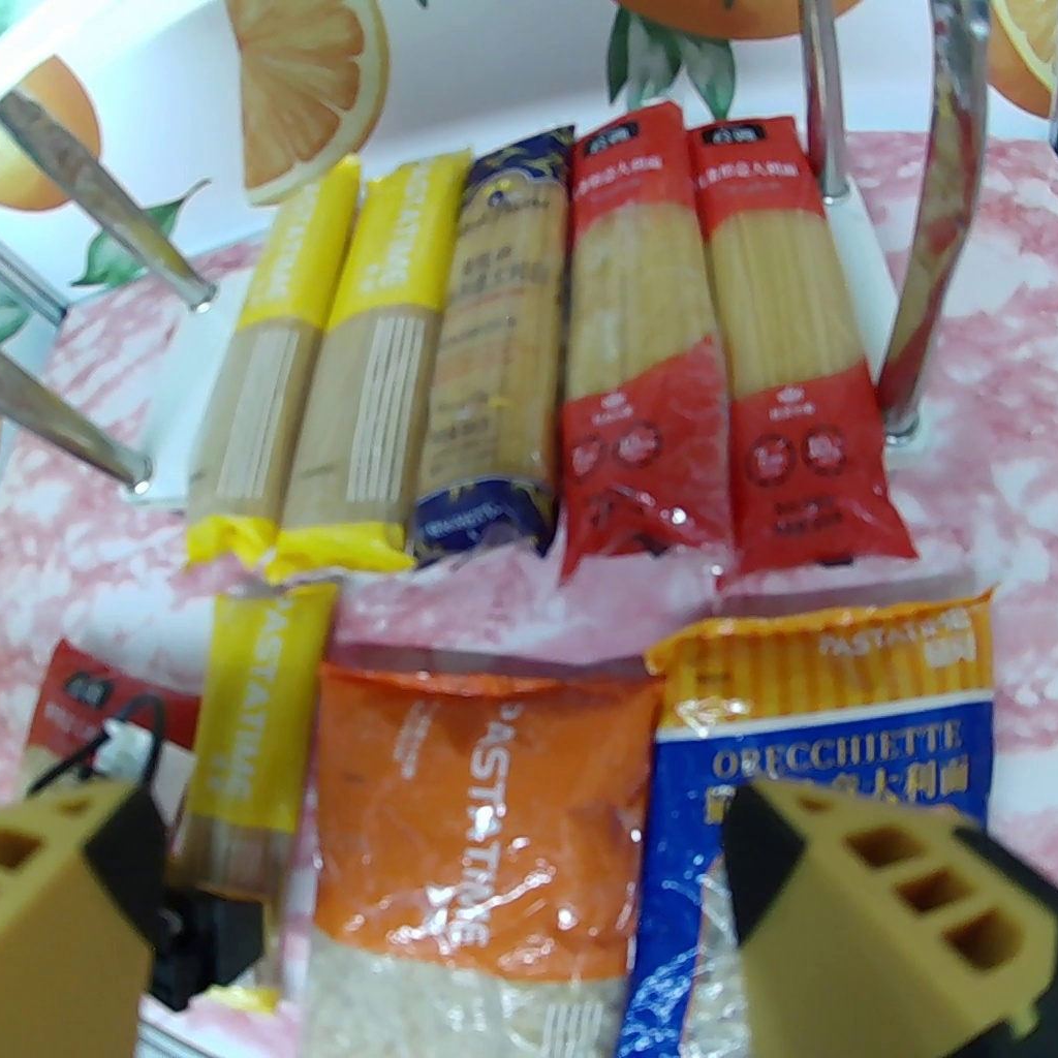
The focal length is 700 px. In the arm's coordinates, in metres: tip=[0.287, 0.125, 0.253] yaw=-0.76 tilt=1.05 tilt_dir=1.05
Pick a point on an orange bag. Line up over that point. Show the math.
Orange bag: pixel (485, 817)
Going straight down, the gripper lands at: (646, 844)
Offset right in the image ≈ -0.067 m
Offset up in the image ≈ 0.018 m
Image right, in the arm's axes = (cos(yaw), sin(yaw)) = (cos(-0.76), sin(-0.76)) = (0.725, -0.689)
Image up, in the arm's axes = (-sin(yaw), cos(yaw)) = (0.689, 0.725)
Move = offset right × image right + offset up × image up = -0.067 × (0.725, -0.689) + 0.018 × (0.689, 0.725) = (-0.036, 0.059) m
Goal = tip + move = (0.287, 0.125) + (-0.036, 0.059) = (0.251, 0.184) m
Length of the move = √((-0.036)² + 0.059²) = 0.069 m
Lined up before moving (within 0.02 m)? 0.069 ≥ 0.02, so no
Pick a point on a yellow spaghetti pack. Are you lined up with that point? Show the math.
Yellow spaghetti pack: pixel (257, 745)
Going straight down, the gripper lands at: (646, 844)
Offset right in the image ≈ -0.212 m
Offset up in the image ≈ 0.062 m
Image right, in the arm's axes = (cos(yaw), sin(yaw)) = (cos(-0.76), sin(-0.76)) = (0.725, -0.689)
Image up, in the arm's axes = (-sin(yaw), cos(yaw)) = (0.689, 0.725)
Move = offset right × image right + offset up × image up = -0.212 × (0.725, -0.689) + 0.062 × (0.689, 0.725) = (-0.111, 0.191) m
Goal = tip + move = (0.287, 0.125) + (-0.111, 0.191) = (0.176, 0.316) m
Length of the move = √((-0.111)² + 0.191²) = 0.221 m
Lined up (within 0.02 m)? 0.221 ≥ 0.02, so no
